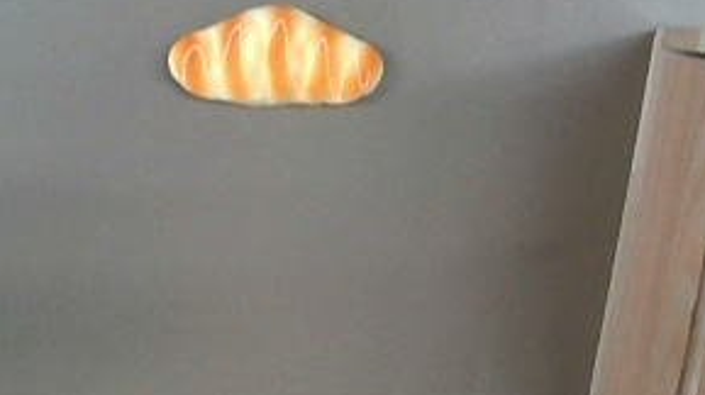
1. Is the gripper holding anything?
No gripper is visible
2. How broad is the roll seen at (276, 59) (inches)? Reply in plain English.
The true width of the roll seen at (276, 59) is 2.5 inches.
3. Please, the length of the roll seen at (276, 59) (inches)? Reply in plain English.
Measured end to end, the roll seen at (276, 59) is approximately 5.3 inches.
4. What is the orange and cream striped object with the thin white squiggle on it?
It looks like a bread roll or pastry, possibly a toy one.
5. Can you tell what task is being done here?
No clear task is under way, as the photo only shows a few still objects on a grey surface.
